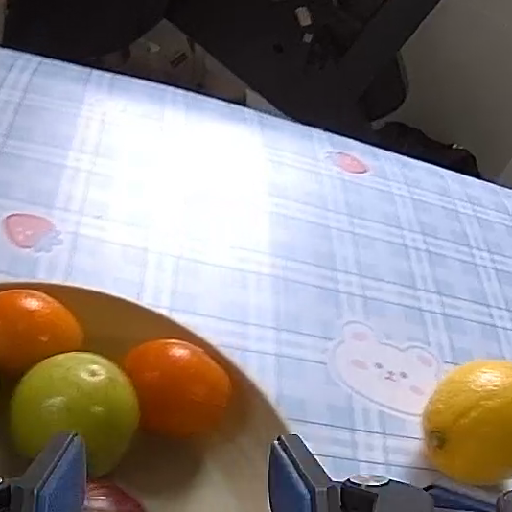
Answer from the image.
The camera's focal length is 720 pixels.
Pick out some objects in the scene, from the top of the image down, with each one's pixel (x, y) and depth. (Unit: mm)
1. orange fruit: [182, 391], 263 mm
2. green apple: [86, 394], 231 mm

